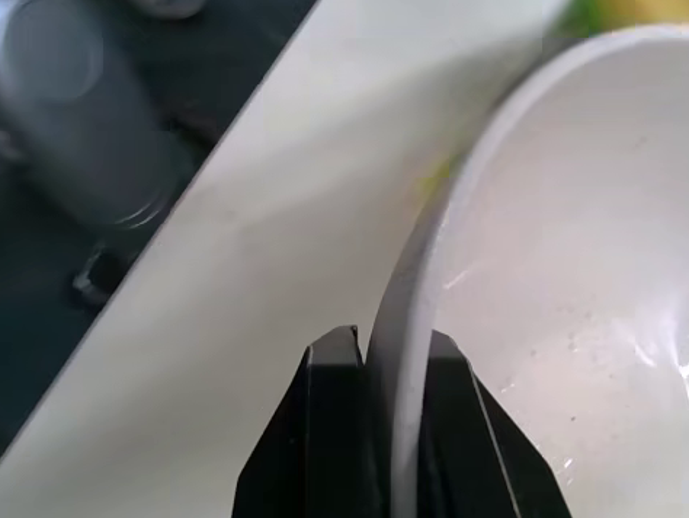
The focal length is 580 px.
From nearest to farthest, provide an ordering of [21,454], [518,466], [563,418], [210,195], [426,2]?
[518,466]
[563,418]
[21,454]
[210,195]
[426,2]

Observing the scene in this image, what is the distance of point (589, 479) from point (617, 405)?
19 millimetres

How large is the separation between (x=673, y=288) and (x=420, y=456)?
0.346ft

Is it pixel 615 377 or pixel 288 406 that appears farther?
pixel 615 377

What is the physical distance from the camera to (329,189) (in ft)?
0.862

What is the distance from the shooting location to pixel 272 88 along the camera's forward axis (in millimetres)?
269

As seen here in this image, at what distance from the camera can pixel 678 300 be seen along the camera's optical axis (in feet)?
0.461

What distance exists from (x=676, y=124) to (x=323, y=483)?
4.01 inches

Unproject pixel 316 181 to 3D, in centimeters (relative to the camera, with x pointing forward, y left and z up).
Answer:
(26.2, 1.3, 3.5)

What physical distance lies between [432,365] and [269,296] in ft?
0.551

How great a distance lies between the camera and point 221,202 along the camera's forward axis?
0.243 meters

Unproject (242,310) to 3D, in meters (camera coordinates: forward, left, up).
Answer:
(0.231, 0.041, -0.021)

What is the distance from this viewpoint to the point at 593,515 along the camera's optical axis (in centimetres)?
13.1

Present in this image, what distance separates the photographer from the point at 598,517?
0.131m

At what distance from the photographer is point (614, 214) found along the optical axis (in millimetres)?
133

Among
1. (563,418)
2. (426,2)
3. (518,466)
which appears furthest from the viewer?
(426,2)

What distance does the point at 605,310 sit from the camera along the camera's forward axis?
0.455 feet

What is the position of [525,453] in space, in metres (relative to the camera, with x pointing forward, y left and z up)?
(0.065, -0.021, -0.022)

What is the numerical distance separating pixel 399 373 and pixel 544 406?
0.261 ft

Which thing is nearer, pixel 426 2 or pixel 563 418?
pixel 563 418

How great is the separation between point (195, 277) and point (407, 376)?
177 mm

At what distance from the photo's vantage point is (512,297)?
0.423 ft

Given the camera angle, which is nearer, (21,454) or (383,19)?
(21,454)
